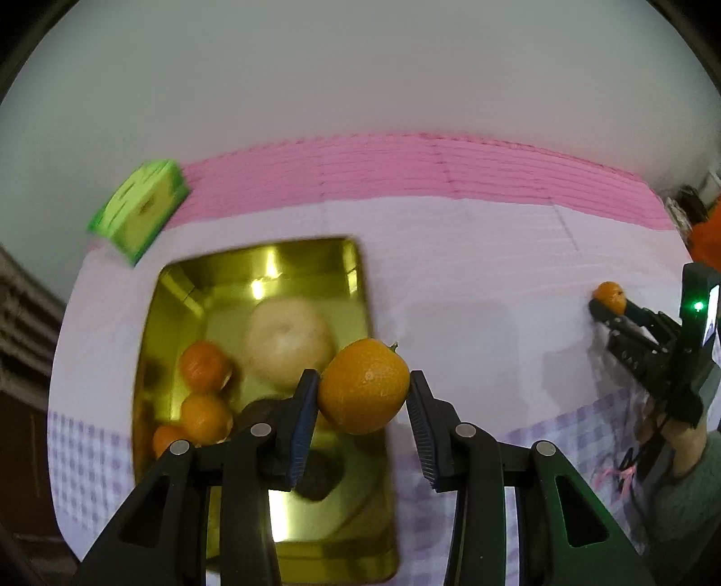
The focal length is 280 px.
The green tissue pack @ (141, 206) sits toward which compass direction, east or west, if this photo was taken with the camera level and looking south? Return JSON.
Answer: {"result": "east"}
If a grayscale depth render shows close things white and distant things black, which would be whiter, the pale round fruit @ (289, 338) or the smooth orange fruit @ (364, 383)? Return JSON.
Answer: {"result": "the smooth orange fruit"}
Suppose the green tissue pack @ (141, 206) and the smooth orange fruit @ (364, 383) were aligned directly in front of the lens, one behind the other. Which would hide the other, the green tissue pack @ (141, 206) or the smooth orange fruit @ (364, 383)? Return JSON.
Answer: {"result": "the smooth orange fruit"}
Which side of the pale round fruit @ (289, 338), right or left in the image, would need padding to protect it from a sideways knock against the green tissue pack @ (141, 206)? Return JSON.
Answer: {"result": "left"}
